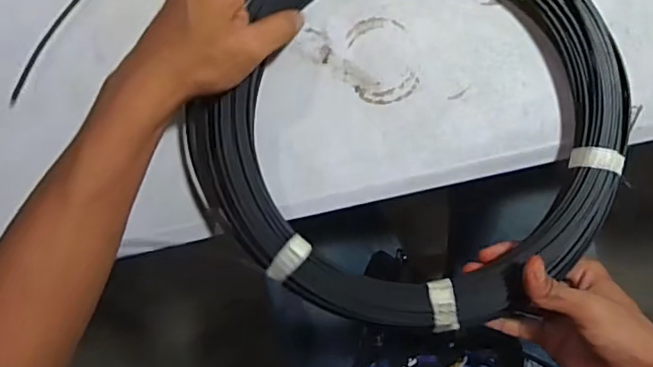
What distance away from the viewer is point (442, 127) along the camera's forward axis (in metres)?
0.404

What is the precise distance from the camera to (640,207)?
42.41 inches

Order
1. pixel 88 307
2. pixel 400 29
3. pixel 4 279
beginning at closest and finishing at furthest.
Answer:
pixel 4 279, pixel 88 307, pixel 400 29

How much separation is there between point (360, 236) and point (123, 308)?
654mm

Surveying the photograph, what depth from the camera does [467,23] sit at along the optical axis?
40.2cm

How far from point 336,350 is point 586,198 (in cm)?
31.7

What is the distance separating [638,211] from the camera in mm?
1080

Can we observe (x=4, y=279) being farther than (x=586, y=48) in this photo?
No

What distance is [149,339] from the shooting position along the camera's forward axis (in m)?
1.163

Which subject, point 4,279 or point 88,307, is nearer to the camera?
point 4,279

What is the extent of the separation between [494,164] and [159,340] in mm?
946

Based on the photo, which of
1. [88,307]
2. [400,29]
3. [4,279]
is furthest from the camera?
[400,29]

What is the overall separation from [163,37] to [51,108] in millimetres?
121

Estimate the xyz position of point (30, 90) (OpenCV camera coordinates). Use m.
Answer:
(-0.207, -0.067, 0.422)

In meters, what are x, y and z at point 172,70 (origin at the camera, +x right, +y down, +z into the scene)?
(-0.091, -0.070, 0.349)

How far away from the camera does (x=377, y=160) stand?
1.347ft

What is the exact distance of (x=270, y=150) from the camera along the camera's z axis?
1.356 feet

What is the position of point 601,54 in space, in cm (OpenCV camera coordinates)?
(19.7, -9.2, 36.1)

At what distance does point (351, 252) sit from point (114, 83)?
1.149 ft

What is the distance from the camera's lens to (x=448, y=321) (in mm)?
372

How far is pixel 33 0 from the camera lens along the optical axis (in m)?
0.425

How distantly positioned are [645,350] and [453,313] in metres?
0.126
